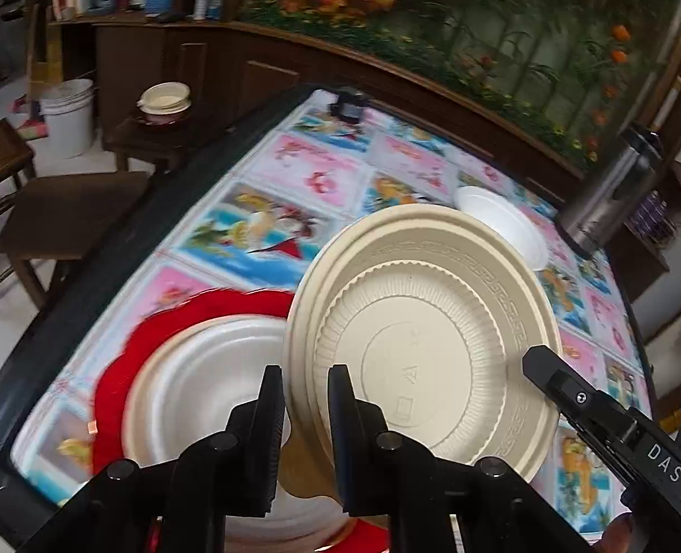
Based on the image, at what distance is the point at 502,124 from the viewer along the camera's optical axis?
3.828 ft

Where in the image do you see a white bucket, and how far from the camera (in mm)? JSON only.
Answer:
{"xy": [68, 113], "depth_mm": 1141}

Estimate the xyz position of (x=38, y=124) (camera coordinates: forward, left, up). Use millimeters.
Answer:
(1254, 1714, 916)

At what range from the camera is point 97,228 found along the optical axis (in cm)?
58.9

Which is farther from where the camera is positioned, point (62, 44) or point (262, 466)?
point (62, 44)

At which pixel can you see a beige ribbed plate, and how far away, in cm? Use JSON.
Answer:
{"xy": [427, 343], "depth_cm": 16.9}

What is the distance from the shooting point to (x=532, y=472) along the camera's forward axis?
13.0 cm

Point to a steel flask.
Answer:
(610,194)

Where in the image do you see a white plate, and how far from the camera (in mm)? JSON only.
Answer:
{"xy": [205, 388], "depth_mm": 138}

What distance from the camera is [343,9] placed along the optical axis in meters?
1.020

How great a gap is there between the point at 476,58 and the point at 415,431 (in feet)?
4.670

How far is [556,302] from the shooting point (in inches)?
17.37

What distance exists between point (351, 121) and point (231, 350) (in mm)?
538

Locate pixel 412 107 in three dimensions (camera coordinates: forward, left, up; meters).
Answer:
(1.208, -0.293, 0.657)

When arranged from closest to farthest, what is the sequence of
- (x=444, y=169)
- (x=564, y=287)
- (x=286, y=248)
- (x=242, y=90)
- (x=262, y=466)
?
(x=262, y=466)
(x=286, y=248)
(x=564, y=287)
(x=444, y=169)
(x=242, y=90)

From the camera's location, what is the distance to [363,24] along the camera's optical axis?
42.25 inches

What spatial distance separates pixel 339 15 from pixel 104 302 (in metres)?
1.327

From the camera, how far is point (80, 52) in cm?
117.2

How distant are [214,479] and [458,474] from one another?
58 mm

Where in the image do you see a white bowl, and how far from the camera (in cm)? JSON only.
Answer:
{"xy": [505, 224], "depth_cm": 45.5}

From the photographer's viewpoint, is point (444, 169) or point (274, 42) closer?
point (444, 169)

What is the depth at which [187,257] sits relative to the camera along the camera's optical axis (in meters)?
0.286

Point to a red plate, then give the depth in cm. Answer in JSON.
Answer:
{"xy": [121, 366], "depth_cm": 17.0}
